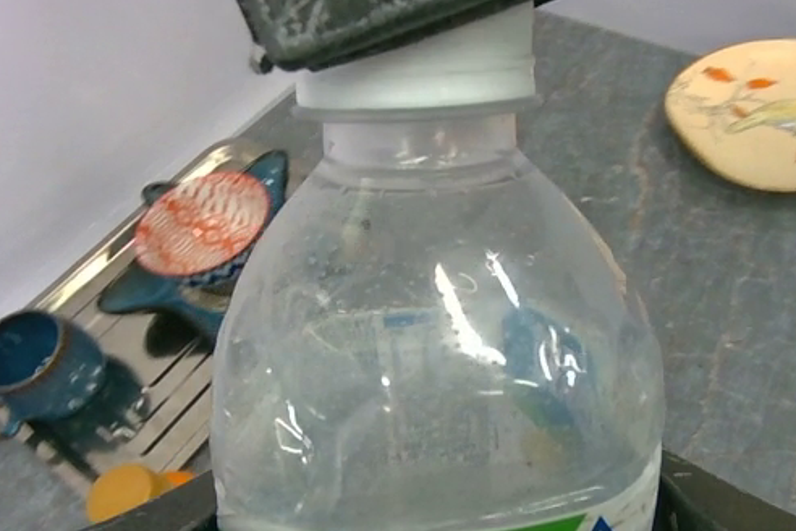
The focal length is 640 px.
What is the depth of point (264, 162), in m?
0.601
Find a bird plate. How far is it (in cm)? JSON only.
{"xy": [787, 114], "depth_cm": 58.1}
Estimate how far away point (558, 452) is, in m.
0.076
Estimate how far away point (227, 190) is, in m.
0.570
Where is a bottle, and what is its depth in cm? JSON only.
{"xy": [434, 437], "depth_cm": 7.3}
